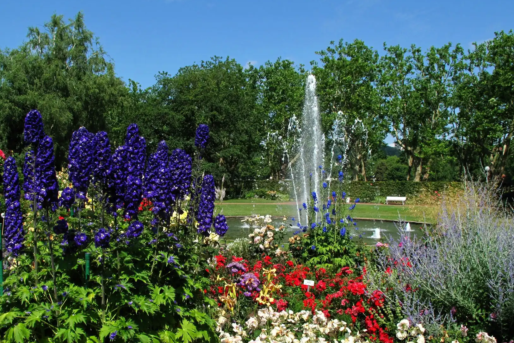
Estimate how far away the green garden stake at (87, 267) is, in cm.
291.5
